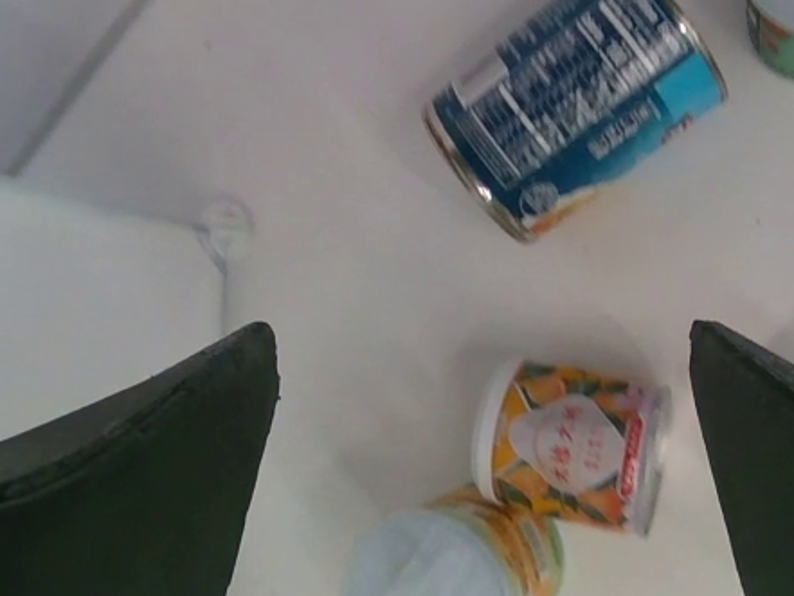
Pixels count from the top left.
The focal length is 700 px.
[request] I'm curious how wide the can @ [607, 72] is. Measure in cm.
[reply] 8 centimetres
[request] Along its longest axis, how long is the can @ [607, 72] in cm?
[reply] 11 centimetres
[request] If I'm looking through this camera, how far away is the can @ [607, 72] in cm?
[reply] 28 centimetres
